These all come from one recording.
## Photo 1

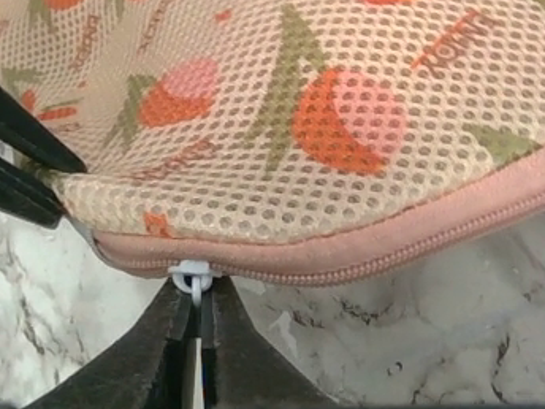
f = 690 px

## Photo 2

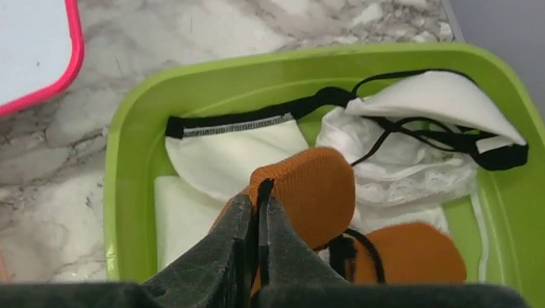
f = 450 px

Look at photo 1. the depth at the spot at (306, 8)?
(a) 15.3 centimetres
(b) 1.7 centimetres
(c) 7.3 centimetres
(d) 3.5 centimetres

a

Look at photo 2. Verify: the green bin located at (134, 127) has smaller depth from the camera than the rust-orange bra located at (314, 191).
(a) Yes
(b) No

b

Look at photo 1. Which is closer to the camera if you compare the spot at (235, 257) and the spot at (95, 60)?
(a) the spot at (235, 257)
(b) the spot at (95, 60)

a

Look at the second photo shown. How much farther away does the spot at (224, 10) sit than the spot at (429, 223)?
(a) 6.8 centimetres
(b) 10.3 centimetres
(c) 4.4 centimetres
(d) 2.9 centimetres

a

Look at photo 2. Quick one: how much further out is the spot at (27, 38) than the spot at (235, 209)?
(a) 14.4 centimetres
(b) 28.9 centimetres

a

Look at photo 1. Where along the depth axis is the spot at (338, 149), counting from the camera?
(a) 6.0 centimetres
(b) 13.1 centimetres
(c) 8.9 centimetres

b

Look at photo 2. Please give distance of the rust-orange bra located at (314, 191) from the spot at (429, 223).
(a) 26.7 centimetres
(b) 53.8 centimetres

a

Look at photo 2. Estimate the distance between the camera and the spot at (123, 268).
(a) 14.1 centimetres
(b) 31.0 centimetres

b

